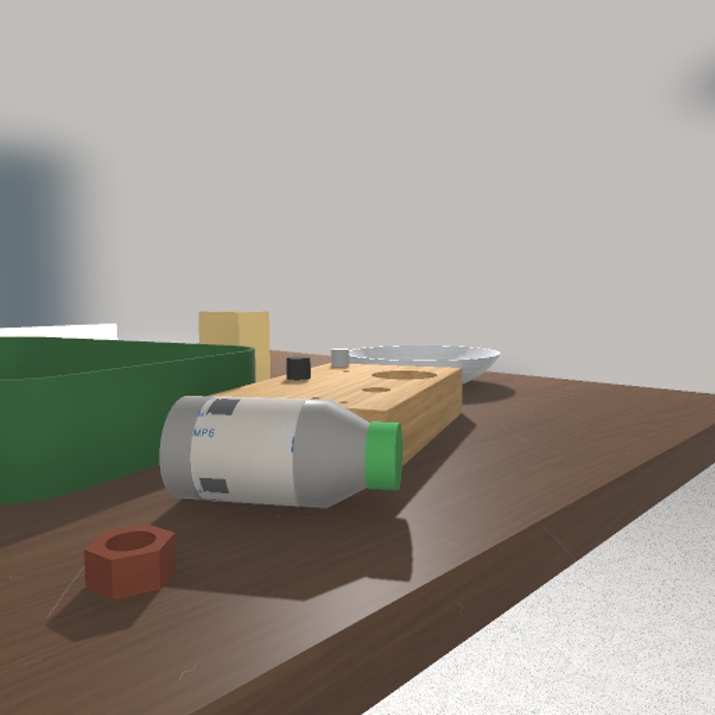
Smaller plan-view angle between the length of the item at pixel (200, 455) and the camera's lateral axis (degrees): 11
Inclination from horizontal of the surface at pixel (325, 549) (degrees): 0
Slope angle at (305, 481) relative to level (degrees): 75
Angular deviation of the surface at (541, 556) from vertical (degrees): 0
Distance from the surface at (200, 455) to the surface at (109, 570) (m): 0.075
